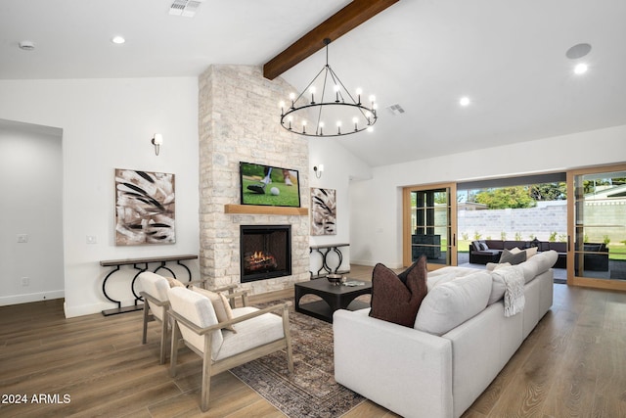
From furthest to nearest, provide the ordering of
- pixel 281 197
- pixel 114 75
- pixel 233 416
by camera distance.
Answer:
pixel 281 197, pixel 114 75, pixel 233 416

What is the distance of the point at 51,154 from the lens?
5113mm

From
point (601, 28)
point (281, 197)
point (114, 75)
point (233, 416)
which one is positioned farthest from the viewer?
point (281, 197)

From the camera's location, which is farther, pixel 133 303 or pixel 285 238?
pixel 285 238

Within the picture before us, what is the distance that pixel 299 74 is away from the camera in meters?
5.88

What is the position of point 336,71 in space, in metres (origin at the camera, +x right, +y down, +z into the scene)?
(0.41, -2.35, 5.49)

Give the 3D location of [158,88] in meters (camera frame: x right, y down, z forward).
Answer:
(-2.41, -1.88, 5.00)

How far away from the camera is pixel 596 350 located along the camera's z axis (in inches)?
119

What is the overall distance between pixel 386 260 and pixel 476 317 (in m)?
6.20

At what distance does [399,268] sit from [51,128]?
7.31 meters

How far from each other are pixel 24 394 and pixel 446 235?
755 centimetres

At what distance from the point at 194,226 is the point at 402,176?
5.15 meters

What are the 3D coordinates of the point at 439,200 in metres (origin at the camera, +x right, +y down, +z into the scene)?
(3.06, -0.21, 7.71)

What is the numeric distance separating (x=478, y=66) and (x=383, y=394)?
455cm

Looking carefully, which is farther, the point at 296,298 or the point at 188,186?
the point at 188,186

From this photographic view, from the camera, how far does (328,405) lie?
2172 millimetres

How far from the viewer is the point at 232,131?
5.30 metres

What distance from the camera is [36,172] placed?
500 cm

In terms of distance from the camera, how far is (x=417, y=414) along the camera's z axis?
6.23 feet

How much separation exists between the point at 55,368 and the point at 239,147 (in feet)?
12.1

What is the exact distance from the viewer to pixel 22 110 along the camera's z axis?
13.1 ft

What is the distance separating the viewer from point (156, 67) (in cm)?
456
